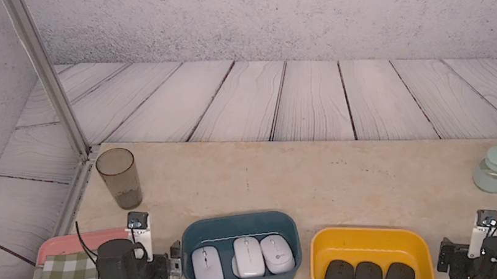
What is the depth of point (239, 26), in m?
1.023
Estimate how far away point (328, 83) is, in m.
1.134
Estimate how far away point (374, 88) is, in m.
1.146
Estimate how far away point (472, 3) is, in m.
0.979
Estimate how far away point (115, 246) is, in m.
0.764
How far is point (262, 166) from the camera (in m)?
1.208
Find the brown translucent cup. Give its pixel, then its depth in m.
(115, 165), 1.013 m
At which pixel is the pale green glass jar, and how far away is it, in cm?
(491, 175), 109.1 cm
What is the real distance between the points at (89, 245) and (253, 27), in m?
0.574
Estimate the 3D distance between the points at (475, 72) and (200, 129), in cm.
70.1
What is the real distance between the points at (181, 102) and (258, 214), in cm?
35.2
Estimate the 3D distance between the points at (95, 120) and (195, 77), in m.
0.312
